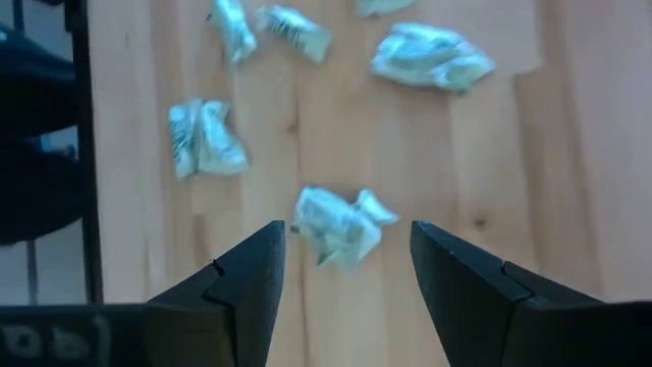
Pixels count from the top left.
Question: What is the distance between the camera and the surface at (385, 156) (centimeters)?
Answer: 18.6 cm

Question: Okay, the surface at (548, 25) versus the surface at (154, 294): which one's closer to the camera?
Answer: the surface at (548, 25)

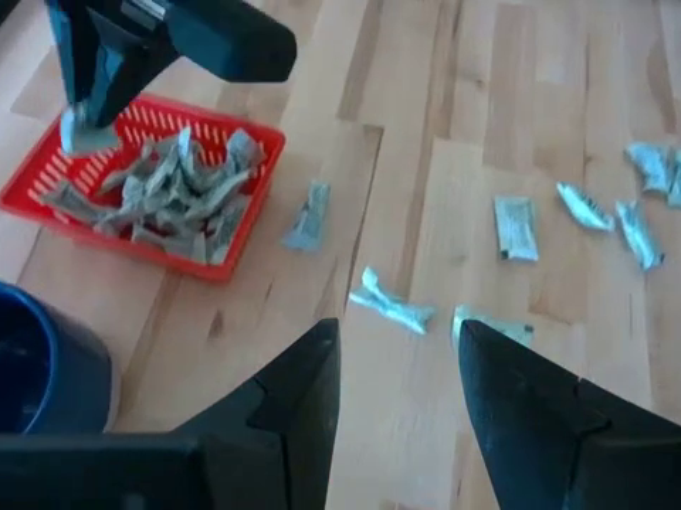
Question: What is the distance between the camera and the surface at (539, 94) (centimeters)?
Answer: 41.8 cm

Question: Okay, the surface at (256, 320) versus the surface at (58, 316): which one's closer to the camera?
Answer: the surface at (58, 316)

